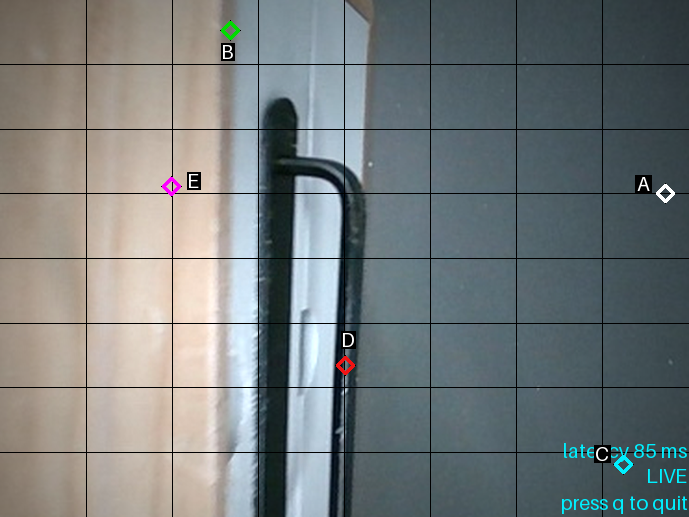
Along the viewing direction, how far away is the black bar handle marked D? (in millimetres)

271

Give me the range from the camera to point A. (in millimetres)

387

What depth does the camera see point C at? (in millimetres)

408

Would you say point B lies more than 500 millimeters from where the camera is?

No

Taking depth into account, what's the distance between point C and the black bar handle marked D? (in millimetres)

225

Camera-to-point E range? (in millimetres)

223

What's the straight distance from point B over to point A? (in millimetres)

267

